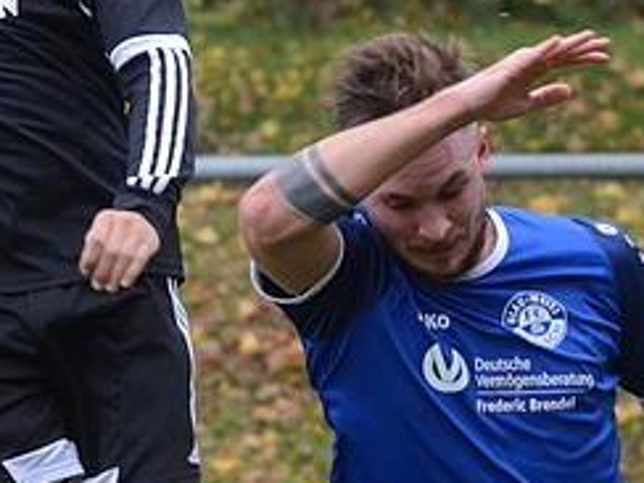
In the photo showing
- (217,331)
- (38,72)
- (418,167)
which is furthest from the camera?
(217,331)

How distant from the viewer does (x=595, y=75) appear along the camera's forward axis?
35935 millimetres

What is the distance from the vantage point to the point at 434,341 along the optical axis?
30.0 feet

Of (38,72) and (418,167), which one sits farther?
(38,72)

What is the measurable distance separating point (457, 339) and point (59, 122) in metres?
1.50

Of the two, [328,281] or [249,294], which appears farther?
[249,294]

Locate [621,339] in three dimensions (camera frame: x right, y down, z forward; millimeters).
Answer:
(497, 162, 9374)

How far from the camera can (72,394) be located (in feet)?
34.0

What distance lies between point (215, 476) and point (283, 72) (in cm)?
1200

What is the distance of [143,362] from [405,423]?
1248 millimetres

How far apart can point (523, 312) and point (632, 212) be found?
20939 mm

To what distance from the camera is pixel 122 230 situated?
9657 mm

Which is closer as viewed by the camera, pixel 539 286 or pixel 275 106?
pixel 539 286

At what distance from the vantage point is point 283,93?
1389 inches

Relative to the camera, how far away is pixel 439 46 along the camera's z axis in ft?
30.0

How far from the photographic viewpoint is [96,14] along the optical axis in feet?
34.0

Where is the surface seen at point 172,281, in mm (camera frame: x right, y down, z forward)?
(-279, 74, 10563)

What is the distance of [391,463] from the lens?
9218mm

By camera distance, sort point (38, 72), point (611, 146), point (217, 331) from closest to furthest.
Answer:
point (38, 72)
point (217, 331)
point (611, 146)

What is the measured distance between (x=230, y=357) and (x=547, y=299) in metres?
18.1

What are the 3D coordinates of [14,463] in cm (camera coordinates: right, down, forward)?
(-56, 40, 1025)

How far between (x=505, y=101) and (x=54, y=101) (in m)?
2.38

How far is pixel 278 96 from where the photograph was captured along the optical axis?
115ft
